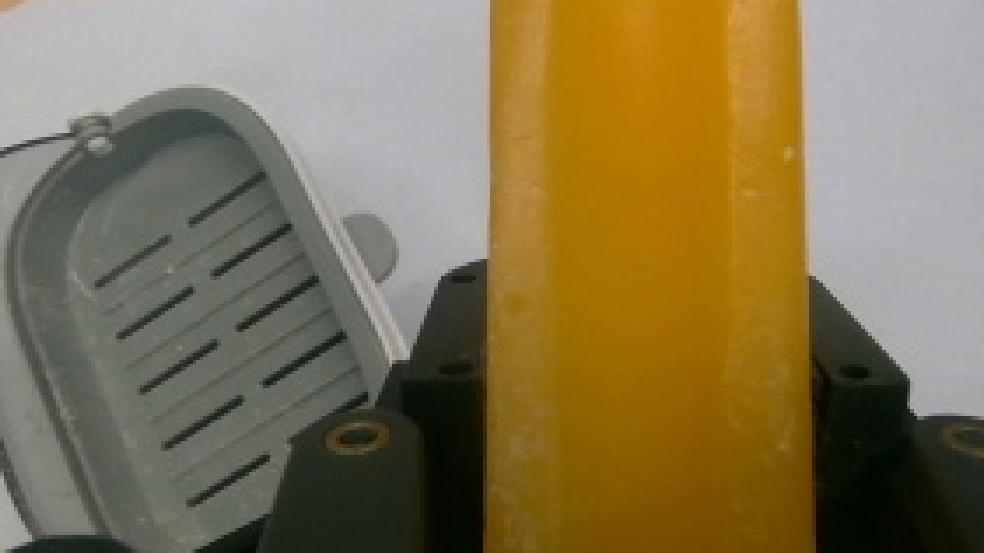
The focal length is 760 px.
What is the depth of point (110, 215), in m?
0.202
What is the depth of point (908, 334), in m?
0.233
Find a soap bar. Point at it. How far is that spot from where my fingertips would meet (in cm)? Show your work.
Where the fingertips would meet: at (642, 353), depth ≈ 11.2 cm
Soap bar: at (649, 369), depth ≈ 7.4 cm
Ahead = object depth − fingertip depth = 7.4 − 11.2 = -3.8 cm
Right of the fingertips ≈ -0.3 cm
Down from the fingertips ≈ 0.1 cm
Total distance = √(ahead² + right² + down²) = √((-3.8)² + (-0.3)² + 0.1²) = 3.8 cm
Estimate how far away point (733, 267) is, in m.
0.076
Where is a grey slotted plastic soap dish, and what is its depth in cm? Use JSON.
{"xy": [169, 313], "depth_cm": 19.4}
